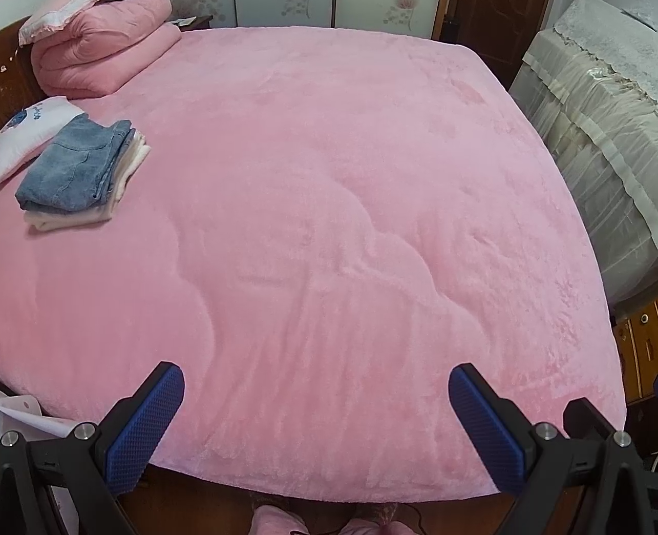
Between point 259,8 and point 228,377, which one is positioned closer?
point 228,377

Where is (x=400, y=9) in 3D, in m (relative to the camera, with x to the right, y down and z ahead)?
(0.628, -2.195, 2.018)

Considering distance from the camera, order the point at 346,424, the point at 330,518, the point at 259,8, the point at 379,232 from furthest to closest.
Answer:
the point at 259,8, the point at 330,518, the point at 379,232, the point at 346,424

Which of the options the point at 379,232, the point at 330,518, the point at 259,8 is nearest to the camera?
the point at 379,232

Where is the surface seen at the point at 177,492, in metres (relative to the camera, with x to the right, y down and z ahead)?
(-0.671, 1.010, 1.054)

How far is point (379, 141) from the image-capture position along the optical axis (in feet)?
2.858

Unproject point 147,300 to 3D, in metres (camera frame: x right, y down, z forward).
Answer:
(-0.371, 0.066, 0.579)

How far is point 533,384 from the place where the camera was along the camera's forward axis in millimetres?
501

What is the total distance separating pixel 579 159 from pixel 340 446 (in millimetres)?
2173

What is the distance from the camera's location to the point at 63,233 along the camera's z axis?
2.182 feet

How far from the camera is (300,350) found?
537 mm

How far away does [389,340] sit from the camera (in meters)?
0.549

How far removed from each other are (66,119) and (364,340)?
1236 mm

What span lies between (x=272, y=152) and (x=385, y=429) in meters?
0.723

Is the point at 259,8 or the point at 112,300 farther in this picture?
the point at 259,8

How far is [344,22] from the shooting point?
217.2 cm

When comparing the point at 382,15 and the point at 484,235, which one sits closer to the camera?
the point at 484,235

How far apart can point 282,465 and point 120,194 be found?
78.0 centimetres

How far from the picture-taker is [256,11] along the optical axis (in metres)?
2.057

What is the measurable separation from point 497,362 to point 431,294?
187 mm

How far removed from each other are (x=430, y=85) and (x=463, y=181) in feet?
2.132

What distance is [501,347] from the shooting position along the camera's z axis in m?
0.543

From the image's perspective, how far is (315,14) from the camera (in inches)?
82.86
